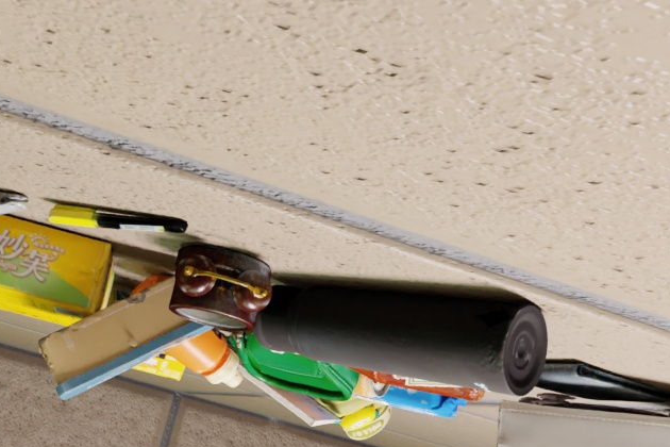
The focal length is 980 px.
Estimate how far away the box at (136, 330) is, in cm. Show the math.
Edge pixels: (60, 398), (210, 326)
Physical size across the line of sight ≈ 15.4 cm
Size in pixels = √((210 − 60)² + (398 − 326)²) = 166 px
Distance from the camera = focal length × physical size ÷ size in pixels = 980 × 15.4 ÷ 166 = 90.9 cm
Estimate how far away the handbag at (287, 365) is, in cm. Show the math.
Edge pixels: (231, 343), (355, 388)
Physical size across the line of sight ≈ 14.1 cm
Size in pixels = √((355 − 231)² + (388 − 343)²) = 132 px
Distance from the camera = focal length × physical size ÷ size in pixels = 980 × 14.1 ÷ 132 = 104.7 cm
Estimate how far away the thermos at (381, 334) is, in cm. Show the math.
Edge pixels: (253, 327), (547, 353)
Physical size across the line of sight ≈ 24.0 cm
Size in pixels = √((547 − 253)² + (353 − 327)²) = 295 px
Distance from the camera = focal length × physical size ÷ size in pixels = 980 × 24.0 ÷ 295 = 79.7 cm
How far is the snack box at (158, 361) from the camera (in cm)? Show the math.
Edge pixels: (154, 275), (178, 381)
Physical size across the line of sight ≈ 12.2 cm
Size in pixels = √((178 − 154)² + (381 − 275)²) = 109 px
Distance from the camera = focal length × physical size ÷ size in pixels = 980 × 12.2 ÷ 109 = 109.7 cm
